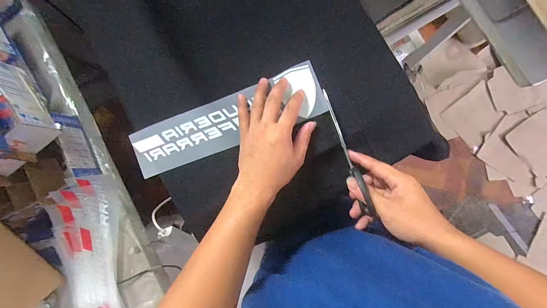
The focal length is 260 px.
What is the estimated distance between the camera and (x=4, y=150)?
0.418 m

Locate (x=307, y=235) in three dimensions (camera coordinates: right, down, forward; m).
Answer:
(0.056, 0.135, 0.439)

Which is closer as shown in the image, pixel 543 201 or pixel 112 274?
pixel 112 274

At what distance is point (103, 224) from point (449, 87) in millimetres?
1415

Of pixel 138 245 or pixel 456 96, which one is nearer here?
pixel 138 245

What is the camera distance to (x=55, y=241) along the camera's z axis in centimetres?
55.0

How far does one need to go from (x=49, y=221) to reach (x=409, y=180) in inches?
26.25

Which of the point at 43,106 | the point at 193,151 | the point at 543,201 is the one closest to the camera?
the point at 193,151

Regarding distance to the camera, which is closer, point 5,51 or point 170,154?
point 170,154

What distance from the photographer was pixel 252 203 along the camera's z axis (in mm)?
333

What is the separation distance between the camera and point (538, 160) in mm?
1198

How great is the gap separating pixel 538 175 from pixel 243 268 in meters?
1.523

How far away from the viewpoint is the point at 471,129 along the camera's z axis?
122.1cm

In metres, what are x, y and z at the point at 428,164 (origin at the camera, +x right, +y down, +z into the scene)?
(0.744, 0.049, 1.264)

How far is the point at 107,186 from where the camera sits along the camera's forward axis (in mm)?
539

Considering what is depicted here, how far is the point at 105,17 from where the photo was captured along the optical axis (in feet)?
2.637

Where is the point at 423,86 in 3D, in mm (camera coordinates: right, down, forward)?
(686, -311, 1206)

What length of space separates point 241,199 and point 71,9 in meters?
0.780

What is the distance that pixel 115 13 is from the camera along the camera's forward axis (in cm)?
82.6

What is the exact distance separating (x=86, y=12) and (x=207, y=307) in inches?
34.36

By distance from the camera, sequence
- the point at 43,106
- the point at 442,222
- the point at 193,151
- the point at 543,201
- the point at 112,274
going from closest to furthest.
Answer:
1. the point at 442,222
2. the point at 193,151
3. the point at 43,106
4. the point at 112,274
5. the point at 543,201

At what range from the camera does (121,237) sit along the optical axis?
0.558 metres

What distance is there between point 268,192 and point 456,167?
1.239 metres
